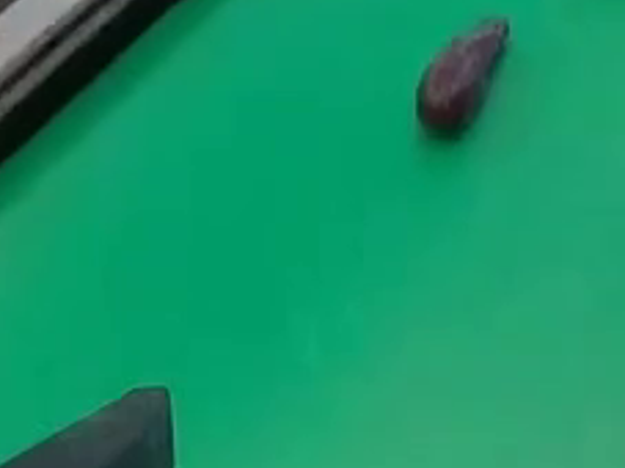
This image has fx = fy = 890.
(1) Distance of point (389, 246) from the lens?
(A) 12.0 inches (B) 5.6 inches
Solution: (A) 12.0 inches
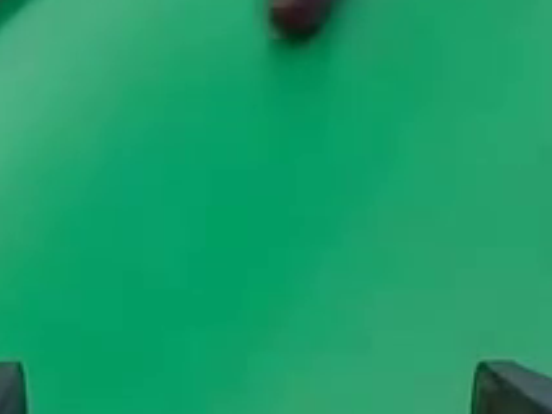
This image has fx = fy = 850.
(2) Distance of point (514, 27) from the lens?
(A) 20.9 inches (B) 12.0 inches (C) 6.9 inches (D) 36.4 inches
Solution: (B) 12.0 inches
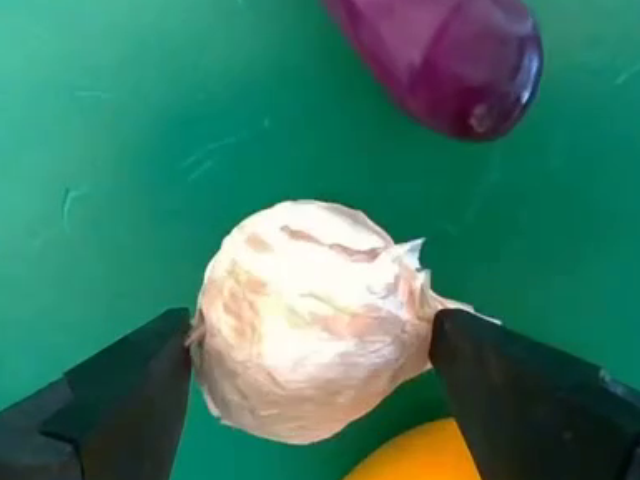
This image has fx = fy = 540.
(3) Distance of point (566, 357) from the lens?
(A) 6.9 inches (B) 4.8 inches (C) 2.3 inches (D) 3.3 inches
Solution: (D) 3.3 inches
